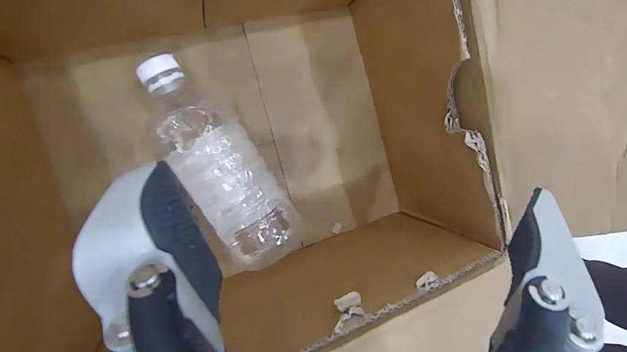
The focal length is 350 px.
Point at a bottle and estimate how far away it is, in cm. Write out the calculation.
Location: (213, 159)
Edge pixels: (151, 58), (276, 259)
Apparent size = √((276 - 151)² + (259 - 58)²) = 237 px
True size ≈ 18.9 cm
Depth = focal length × true size / apparent size = 350 × 18.9 / 237 = 27.9 cm
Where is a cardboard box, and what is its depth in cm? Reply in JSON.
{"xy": [398, 50], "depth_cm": 29.8}
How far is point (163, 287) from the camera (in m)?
0.079
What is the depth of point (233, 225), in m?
0.279
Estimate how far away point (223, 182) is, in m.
0.281
